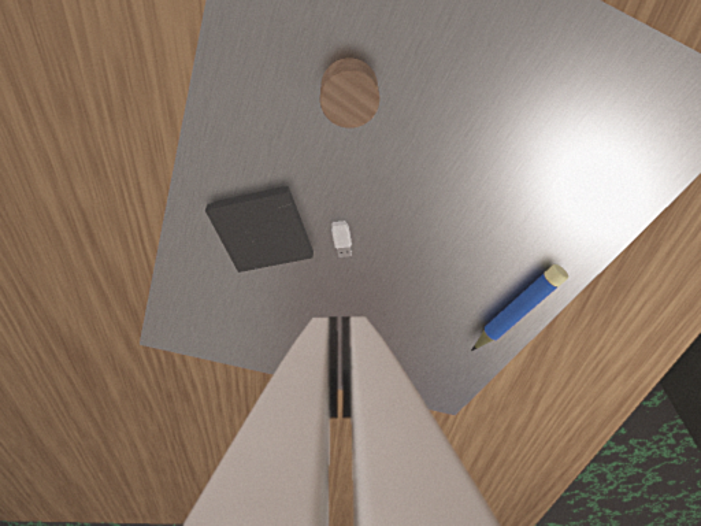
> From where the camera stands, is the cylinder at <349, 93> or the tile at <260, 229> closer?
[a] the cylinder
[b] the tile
[a]
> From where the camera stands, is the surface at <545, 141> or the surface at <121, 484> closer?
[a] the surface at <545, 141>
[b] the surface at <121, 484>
[a]
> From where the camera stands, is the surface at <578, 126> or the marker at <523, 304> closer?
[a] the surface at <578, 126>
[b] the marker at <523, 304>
[a]
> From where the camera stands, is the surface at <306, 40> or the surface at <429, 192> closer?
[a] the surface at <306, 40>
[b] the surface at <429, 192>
[a]
